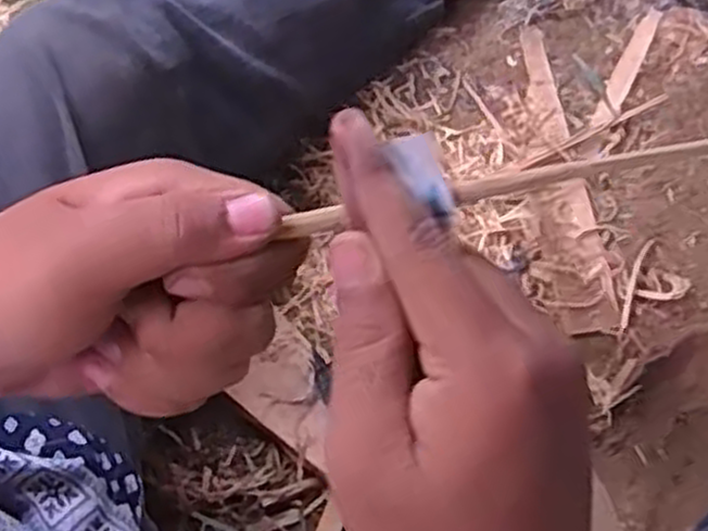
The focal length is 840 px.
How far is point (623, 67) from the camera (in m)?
0.85
